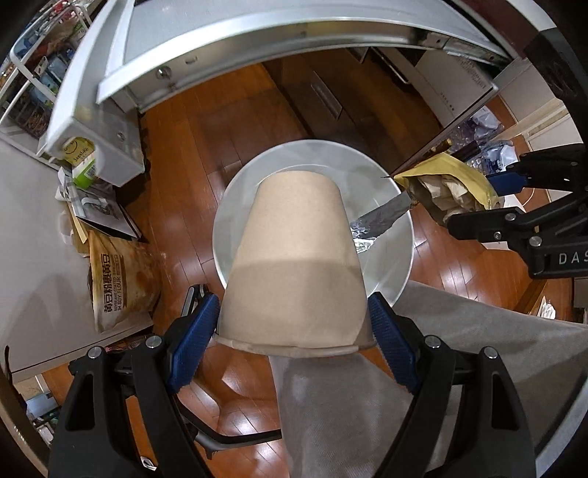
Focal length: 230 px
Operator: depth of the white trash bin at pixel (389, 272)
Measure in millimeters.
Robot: The white trash bin at pixel (389, 272) sits about 320 millimeters away.
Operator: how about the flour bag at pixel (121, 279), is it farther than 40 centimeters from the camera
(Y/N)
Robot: Y
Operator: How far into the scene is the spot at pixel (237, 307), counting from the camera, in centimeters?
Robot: Maybe 9.2 centimeters.
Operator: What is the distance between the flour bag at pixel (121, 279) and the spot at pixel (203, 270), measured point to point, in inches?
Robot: Approximately 11.8 inches.
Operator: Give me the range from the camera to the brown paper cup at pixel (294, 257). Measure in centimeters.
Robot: Around 9.3 centimeters.
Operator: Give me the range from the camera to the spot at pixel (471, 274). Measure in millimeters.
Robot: Estimated at 811 millimeters.
